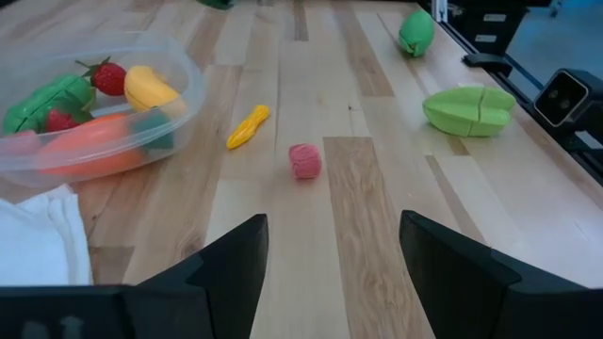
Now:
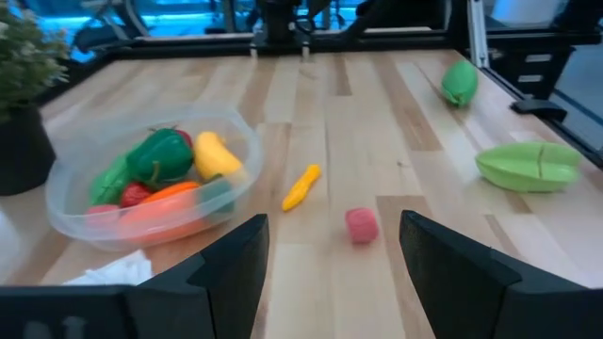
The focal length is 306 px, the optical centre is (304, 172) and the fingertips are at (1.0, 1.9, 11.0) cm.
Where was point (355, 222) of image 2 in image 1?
[298, 157]
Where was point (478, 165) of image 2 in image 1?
[424, 110]
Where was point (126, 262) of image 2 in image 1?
[49, 196]
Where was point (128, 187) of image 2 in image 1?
[50, 117]
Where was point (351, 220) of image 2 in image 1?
[294, 155]
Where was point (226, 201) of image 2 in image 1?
[162, 133]
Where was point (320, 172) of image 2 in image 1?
[269, 113]
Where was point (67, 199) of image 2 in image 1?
out of view
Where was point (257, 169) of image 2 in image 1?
[198, 102]
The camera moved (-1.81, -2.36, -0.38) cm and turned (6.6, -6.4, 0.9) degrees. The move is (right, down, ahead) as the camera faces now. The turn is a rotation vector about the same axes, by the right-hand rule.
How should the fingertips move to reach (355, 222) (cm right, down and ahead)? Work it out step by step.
Same point in image 1: (298, 157)
Lens distortion: small
Corrected for the turn = (298, 157) rotated by (-6.6, 6.4, -0.9) degrees = (332, 192)
Disparity in y = 192 - 222 = -30 px
Pixels from centre = 192 - 172 = 20 px
Depth = (focal length * move down - pixels from centre * move ahead) / disparity = (306 * (-2.36) - 20 * (-0.38)) / (-30) = (-722.16 - (-7.6)) / (-30) = -714.56 / (-30) = 23.8 cm
Right of the camera = (x - centre x) * depth / focal length = (355 - 304) * 23.8 / 306 = 4.0 cm
Down from the camera = (y - centre y) * depth / focal length = (222 - 172) * 23.8 / 306 = 3.9 cm
Offset = (right, down, depth) - fingertips = (4.0, 3.9, 23.8) - (1.0, 1.9, 11.0) = (3.0, 2.0, 12.8) cm
Would closing now pinch that exact spot? no
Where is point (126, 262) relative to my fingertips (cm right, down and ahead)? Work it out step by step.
Same point in image 1: (49, 196)
Lens distortion: small
Corrected for the turn = (49, 196) rotated by (-6.6, 6.4, -0.9) degrees = (99, 232)
Disparity in y = 232 - 262 = -30 px
Pixels from centre = 232 - 172 = 60 px
Depth = (focal length * move down - pixels from centre * move ahead) / disparity = (306 * (-2.36) - 60 * (-0.38)) / (-30) = (-722.16 - (-22.8)) / (-30) = -699.36 / (-30) = 23.3 cm
Right of the camera ~ -13.7 cm
Down from the camera ~ 6.9 cm
Offset = (right, down, depth) - fingertips = (-13.7, 6.9, 23.3) - (1.0, 1.9, 11.0) = (-14.7, 5.0, 12.3) cm
Would closing now pinch that exact spot? no
